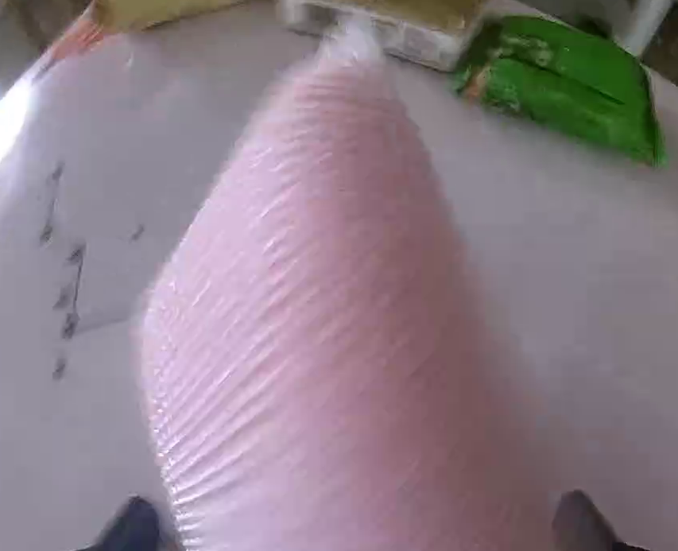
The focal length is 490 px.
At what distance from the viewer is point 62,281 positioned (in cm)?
14.5

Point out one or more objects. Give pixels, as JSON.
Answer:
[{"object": "pink bag", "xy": [327, 352]}]

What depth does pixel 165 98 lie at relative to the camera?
182 mm

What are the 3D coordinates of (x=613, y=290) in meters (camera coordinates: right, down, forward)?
(0.086, 0.002, 0.138)

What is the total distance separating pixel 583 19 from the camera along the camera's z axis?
91.7 cm

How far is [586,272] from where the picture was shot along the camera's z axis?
14.1 centimetres

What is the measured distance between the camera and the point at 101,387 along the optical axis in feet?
0.423

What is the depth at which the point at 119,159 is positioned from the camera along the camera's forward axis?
16.7cm

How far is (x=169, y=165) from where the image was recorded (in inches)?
6.47

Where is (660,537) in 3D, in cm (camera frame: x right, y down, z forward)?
(9.4, 7.1, 10.4)

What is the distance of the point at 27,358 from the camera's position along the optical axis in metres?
0.134
